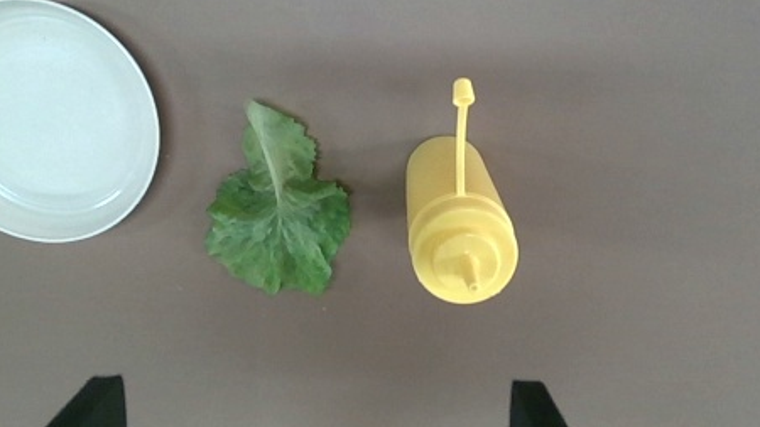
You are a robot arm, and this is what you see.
Does the yellow squeeze bottle at (461, 240) miss out on being the more distant of it and the leaf from the lens? Answer: yes
From the camera's view, which side of the gripper is the yellow squeeze bottle at (461, 240) on, right or left? Answer: right
If the yellow squeeze bottle at (461, 240) is going to bump into the leaf by moving sideways, it has to move which way in the picture, right or left? Answer: left
Judging sizes from this photo as if everything were the same distance away, would you overestimate or underestimate the size of the leaf relative to the yellow squeeze bottle at (461, 240)? Answer: underestimate
